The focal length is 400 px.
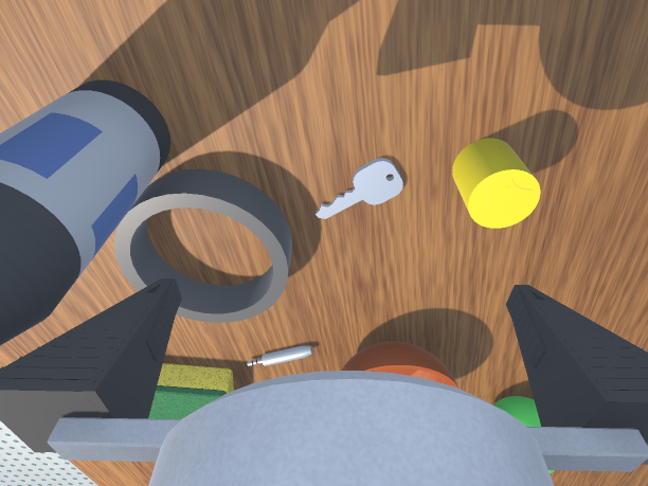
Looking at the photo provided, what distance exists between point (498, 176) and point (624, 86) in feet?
0.235

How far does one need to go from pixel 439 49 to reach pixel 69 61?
161 millimetres

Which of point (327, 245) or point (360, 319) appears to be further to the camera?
point (360, 319)

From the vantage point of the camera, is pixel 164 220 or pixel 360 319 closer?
pixel 164 220

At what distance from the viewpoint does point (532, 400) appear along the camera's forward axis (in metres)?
0.307

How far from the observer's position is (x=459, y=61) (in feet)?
0.556

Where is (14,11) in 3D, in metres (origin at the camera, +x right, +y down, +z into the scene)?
(-0.127, -0.095, 0.163)

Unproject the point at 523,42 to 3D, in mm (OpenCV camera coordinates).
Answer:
(83, -83, 164)

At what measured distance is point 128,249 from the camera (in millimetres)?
210

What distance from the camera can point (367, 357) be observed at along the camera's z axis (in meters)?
0.259

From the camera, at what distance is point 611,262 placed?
23.6 centimetres

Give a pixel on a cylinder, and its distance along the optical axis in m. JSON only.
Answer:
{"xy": [495, 183], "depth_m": 0.170}

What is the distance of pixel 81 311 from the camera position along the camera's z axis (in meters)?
0.279

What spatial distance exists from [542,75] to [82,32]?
0.649ft

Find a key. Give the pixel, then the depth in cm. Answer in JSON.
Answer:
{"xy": [366, 187], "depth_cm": 20.6}

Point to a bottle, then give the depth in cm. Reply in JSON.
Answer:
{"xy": [41, 210], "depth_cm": 11.7}

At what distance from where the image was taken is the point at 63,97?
16.2 cm

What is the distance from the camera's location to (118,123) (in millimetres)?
160

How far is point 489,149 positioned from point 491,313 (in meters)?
0.130

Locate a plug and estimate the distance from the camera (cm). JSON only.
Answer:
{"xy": [283, 356], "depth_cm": 29.1}

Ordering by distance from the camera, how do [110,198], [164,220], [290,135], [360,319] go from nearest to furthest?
[110,198]
[290,135]
[164,220]
[360,319]
